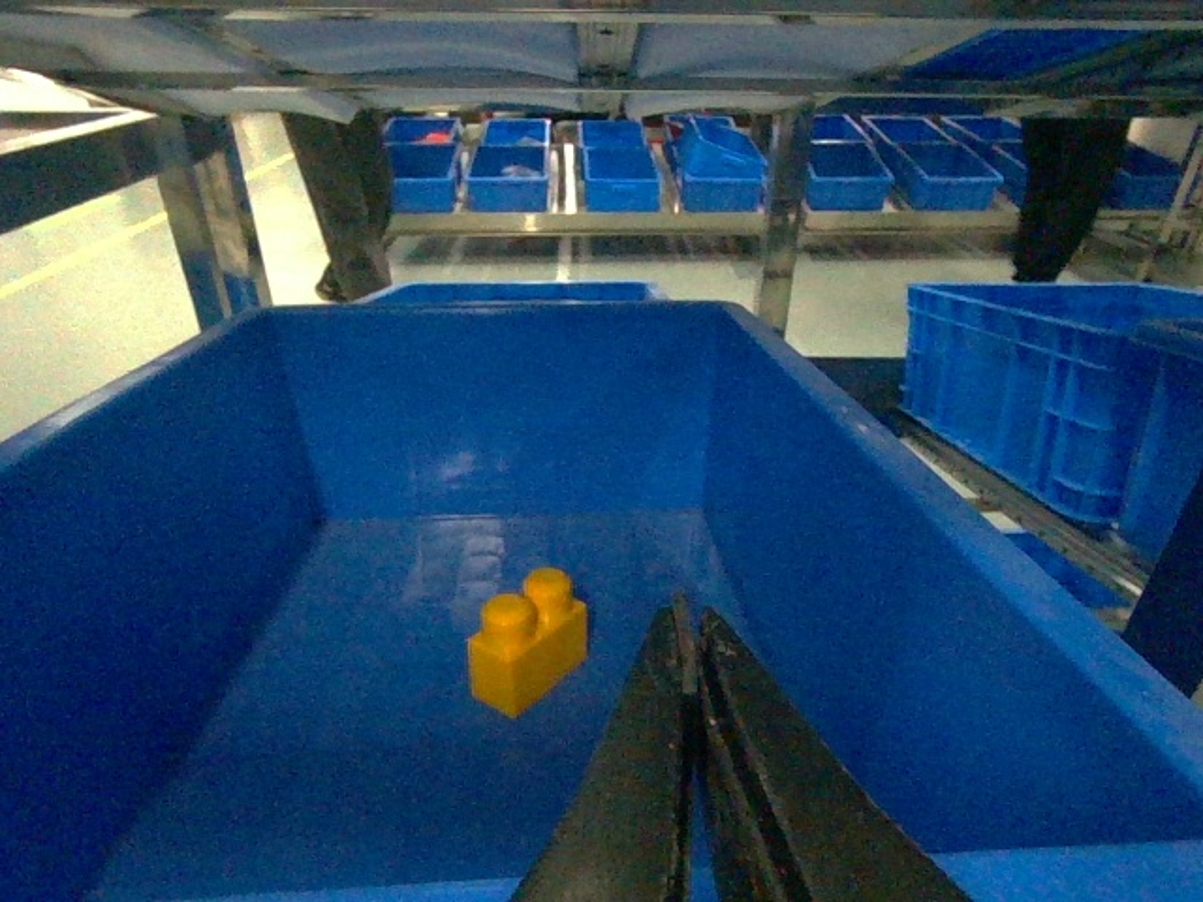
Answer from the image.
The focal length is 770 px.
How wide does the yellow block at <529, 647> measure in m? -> 0.070
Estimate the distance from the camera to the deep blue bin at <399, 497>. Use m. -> 0.588
